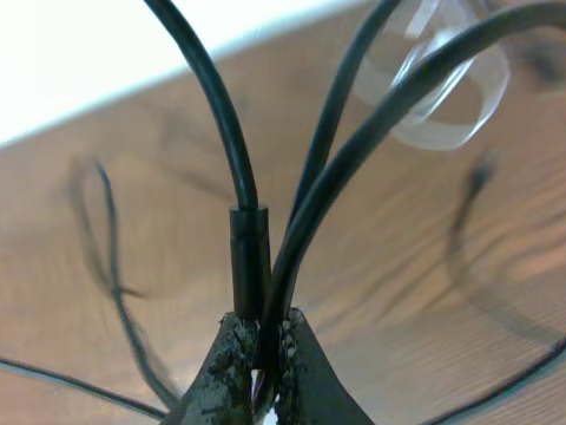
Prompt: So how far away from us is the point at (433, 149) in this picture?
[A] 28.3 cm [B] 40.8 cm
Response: [B]

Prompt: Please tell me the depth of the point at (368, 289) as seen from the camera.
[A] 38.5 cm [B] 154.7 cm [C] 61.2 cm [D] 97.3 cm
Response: [A]

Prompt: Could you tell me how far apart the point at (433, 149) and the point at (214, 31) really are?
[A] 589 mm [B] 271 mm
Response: [B]

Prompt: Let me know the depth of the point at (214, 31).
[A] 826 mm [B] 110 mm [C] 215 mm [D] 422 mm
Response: [D]

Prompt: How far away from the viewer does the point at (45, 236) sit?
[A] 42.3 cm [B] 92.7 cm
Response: [A]

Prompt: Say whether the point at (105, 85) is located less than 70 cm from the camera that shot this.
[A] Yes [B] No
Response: [A]

